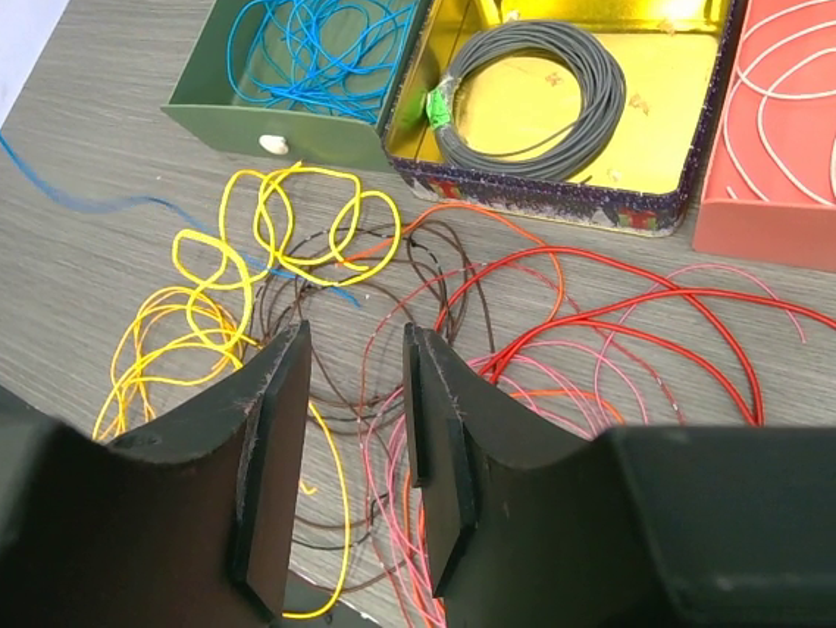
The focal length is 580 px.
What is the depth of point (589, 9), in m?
0.381
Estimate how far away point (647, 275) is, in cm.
31.2
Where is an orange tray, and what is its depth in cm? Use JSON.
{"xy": [769, 209], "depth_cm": 24.2}
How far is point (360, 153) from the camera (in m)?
0.386
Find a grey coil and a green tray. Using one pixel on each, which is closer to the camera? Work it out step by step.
Grey coil: at (563, 43), depth ≈ 36.4 cm
Green tray: at (191, 106), depth ≈ 40.4 cm
Comparison: 36.4 < 40.4
Answer: grey coil
